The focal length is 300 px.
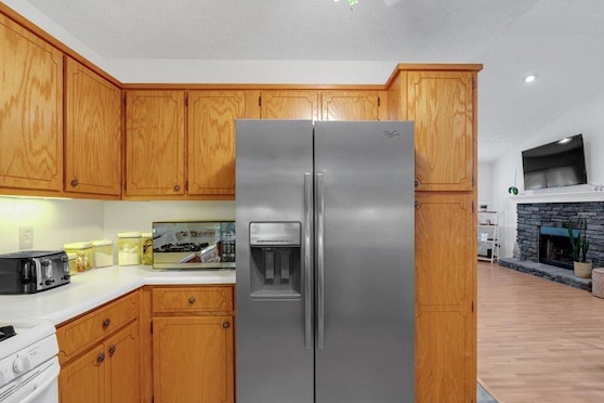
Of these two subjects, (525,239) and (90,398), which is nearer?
(90,398)

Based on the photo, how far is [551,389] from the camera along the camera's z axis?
2202 mm

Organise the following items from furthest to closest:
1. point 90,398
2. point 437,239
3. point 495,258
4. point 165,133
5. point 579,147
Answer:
point 495,258 > point 579,147 > point 165,133 > point 437,239 > point 90,398

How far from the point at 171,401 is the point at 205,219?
1.27 m

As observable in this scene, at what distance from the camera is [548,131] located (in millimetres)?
5938

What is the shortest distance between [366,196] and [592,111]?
19.3 ft

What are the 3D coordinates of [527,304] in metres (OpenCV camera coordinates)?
(3.26, 1.49, 4.13)

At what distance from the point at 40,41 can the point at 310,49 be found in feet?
5.31

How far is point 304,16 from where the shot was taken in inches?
78.0

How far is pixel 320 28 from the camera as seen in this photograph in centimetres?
210

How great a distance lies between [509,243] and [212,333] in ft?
25.6

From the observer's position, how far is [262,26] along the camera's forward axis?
2.09m

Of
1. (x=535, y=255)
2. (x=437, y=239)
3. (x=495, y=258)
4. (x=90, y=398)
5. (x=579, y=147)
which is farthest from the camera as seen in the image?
(x=495, y=258)

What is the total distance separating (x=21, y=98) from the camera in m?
1.49

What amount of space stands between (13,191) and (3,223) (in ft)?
1.44

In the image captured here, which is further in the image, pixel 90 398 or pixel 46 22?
pixel 46 22

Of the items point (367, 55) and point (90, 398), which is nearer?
point (90, 398)

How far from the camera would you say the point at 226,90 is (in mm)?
2282

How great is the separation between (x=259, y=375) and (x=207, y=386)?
46 centimetres

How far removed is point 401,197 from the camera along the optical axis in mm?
1657

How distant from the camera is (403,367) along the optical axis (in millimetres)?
1618

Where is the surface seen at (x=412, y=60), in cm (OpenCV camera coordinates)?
(92, -116, 246)

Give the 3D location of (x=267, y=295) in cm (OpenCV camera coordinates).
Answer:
(-19, 52, 165)
